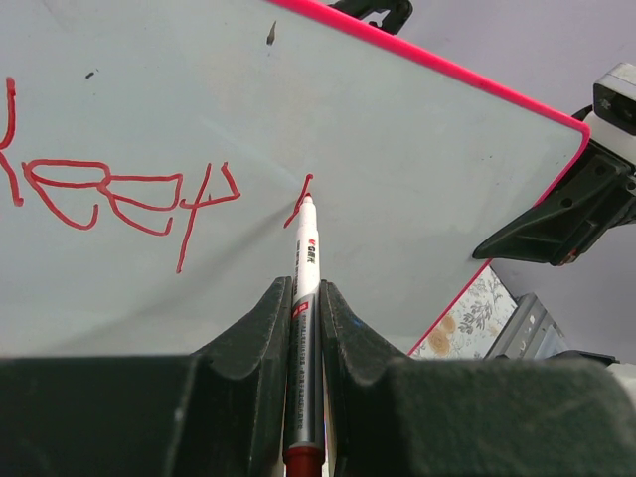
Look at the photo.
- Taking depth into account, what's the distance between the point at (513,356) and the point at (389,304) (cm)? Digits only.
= 38.7
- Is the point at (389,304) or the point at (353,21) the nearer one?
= point at (353,21)
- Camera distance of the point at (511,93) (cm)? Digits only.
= 21.3
